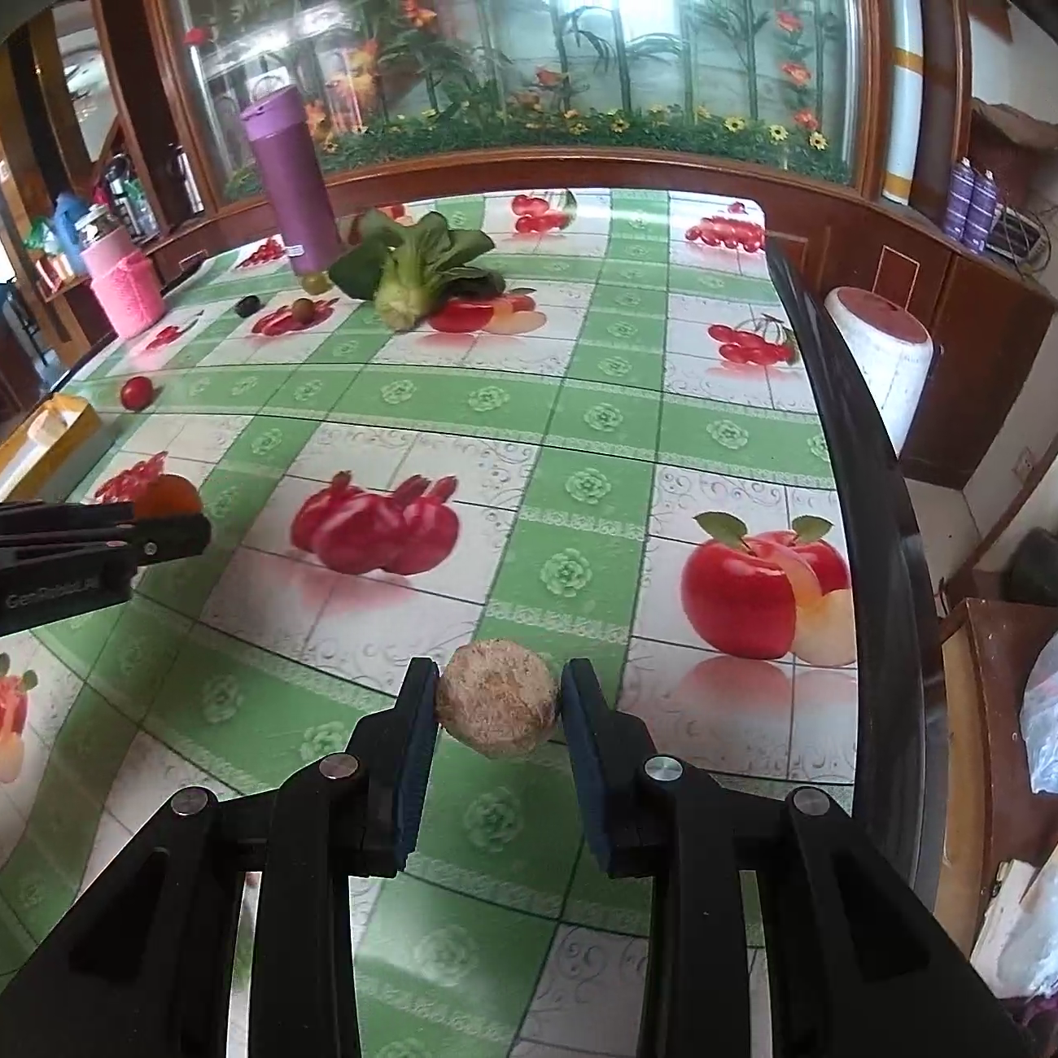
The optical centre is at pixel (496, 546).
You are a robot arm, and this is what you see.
Q: Provide the 3D position vector of the leafy green vegetable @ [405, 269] in the camera's frame, axes x right, y down, z forward, in cm.
A: (-6.5, -20.2, 32.6)
Q: Give the beige ball's coordinates in the camera frame, in cm, with axes x right, y down, z forward.
A: (0.0, 3.6, 11.1)
